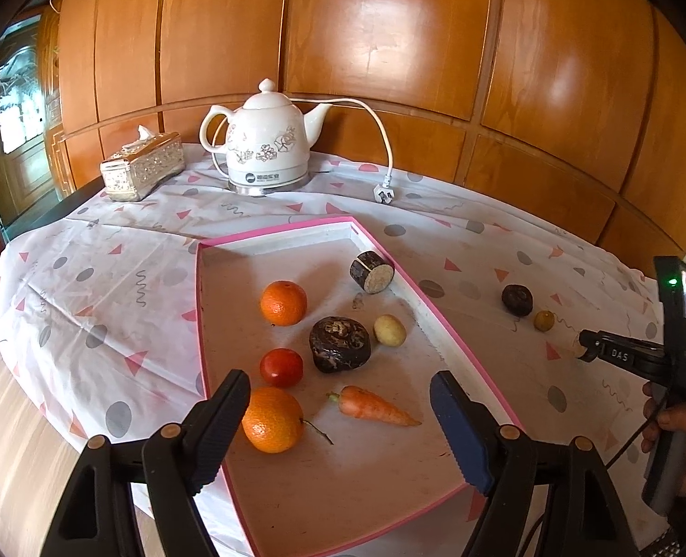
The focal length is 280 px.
From the camera, how far is the spot at (x=141, y=398)?
A) 0.490 metres
B) 0.163 metres
C) 0.849 metres
D) 0.283 metres
B) 0.163 metres

From the camera, how far is the spot at (x=528, y=349)?
A) 0.515 metres
B) 1.080 metres
C) 0.245 metres
D) 0.117 metres
C) 0.245 metres

From the camera, how far is the spot at (x=175, y=136)?
A) 0.670 metres
B) 0.472 metres
B) 0.472 metres

From the camera, how far is the spot at (x=122, y=256)?
A) 0.560 metres
B) 0.298 metres
B) 0.298 metres

